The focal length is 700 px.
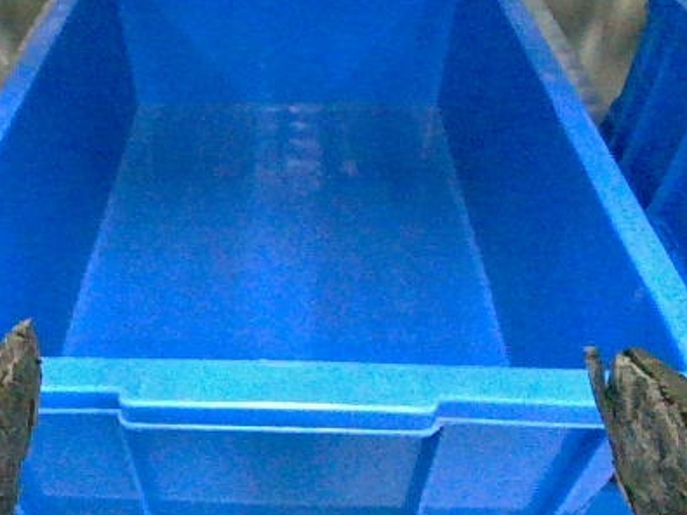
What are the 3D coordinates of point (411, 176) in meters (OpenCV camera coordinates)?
(0.062, -0.076, 0.655)

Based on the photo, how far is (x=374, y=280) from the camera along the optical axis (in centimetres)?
55.4

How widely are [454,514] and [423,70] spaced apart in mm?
471

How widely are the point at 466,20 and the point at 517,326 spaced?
0.965 feet

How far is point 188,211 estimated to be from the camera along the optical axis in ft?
1.98

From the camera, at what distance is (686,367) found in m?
0.29

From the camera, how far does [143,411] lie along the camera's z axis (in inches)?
10.30

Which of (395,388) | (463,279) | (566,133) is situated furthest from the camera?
(463,279)

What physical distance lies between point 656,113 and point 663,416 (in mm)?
558

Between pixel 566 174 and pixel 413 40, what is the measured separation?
337mm

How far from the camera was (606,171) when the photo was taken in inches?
14.93

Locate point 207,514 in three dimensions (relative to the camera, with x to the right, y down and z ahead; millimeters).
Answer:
(-72, 134, 366)

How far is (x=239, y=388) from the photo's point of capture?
0.27 meters

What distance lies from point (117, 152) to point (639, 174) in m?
0.46

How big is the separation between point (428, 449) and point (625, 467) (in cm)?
22.2

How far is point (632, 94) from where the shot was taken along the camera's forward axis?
0.62 metres

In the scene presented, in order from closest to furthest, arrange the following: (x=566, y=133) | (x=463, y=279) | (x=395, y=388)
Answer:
(x=395, y=388), (x=566, y=133), (x=463, y=279)

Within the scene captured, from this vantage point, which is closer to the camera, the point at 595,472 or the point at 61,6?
the point at 595,472

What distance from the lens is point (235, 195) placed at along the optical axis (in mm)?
625

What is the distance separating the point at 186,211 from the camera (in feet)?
1.98

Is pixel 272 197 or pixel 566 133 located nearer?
pixel 566 133

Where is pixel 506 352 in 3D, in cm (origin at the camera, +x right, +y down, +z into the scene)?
(11.2, 6.5, 50.1)
